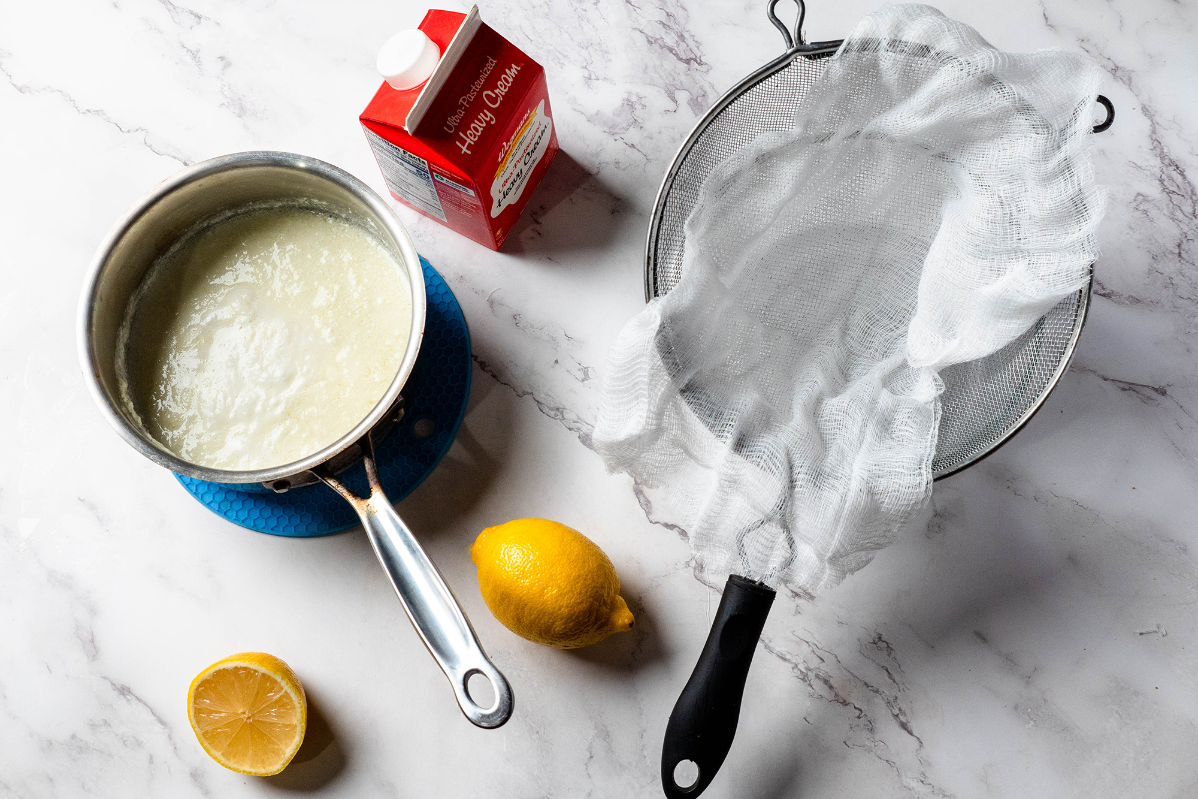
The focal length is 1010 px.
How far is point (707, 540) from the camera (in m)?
0.480
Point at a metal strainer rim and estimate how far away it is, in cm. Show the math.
Location: (727, 101)
Opposite edges: (705, 115), (1043, 400)
Span in pixels = sqrt((1043 - 705)**2 + (400 - 115)**2) = 442 px
True span ~ 22.1 cm
Depth = focal length * true span / span in pixels = 1010 * 22.1 / 442 = 50.5 cm
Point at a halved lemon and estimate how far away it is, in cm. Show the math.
Location: (248, 712)
Opposite edges: (217, 661), (284, 768)
Span in pixels = sqrt((284 - 217)**2 + (768 - 661)**2) = 126 px
True span ~ 6.7 cm
Depth = focal length * true span / span in pixels = 1010 * 6.7 / 126 = 53.7 cm
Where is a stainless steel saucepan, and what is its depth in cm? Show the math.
Location: (323, 464)
Opposite edges: (165, 181), (501, 723)
Span in pixels = sqrt((501 - 165)**2 + (723 - 181)**2) = 638 px
True span ~ 31.1 cm
Depth = focal length * true span / span in pixels = 1010 * 31.1 / 638 = 49.2 cm
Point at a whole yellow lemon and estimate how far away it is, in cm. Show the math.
Location: (548, 583)
Opposite edges: (475, 540), (629, 629)
Span in pixels = sqrt((629 - 475)**2 + (629 - 540)**2) = 178 px
True span ~ 8.9 cm
Depth = focal length * true span / span in pixels = 1010 * 8.9 / 178 = 50.5 cm
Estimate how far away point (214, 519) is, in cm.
56.8
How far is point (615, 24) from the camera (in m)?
0.592
